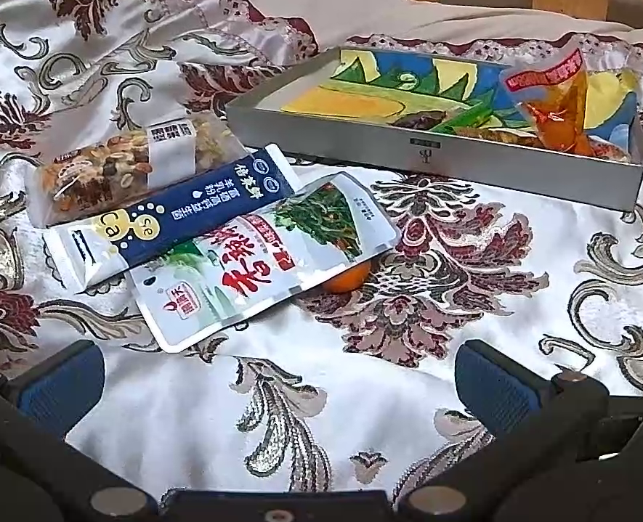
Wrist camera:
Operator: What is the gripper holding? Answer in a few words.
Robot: Nothing, it's empty
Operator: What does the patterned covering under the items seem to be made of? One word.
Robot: Fabric
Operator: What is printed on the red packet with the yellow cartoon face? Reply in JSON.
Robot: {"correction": "The packet with the yellow cartoon face is blue and white, not red", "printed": "a yellow cartoon face and white writing"}
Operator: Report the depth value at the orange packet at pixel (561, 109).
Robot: 14.6 inches.
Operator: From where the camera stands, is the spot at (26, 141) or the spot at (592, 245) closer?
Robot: The spot at (592, 245).
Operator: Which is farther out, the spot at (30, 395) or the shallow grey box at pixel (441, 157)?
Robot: The shallow grey box at pixel (441, 157).
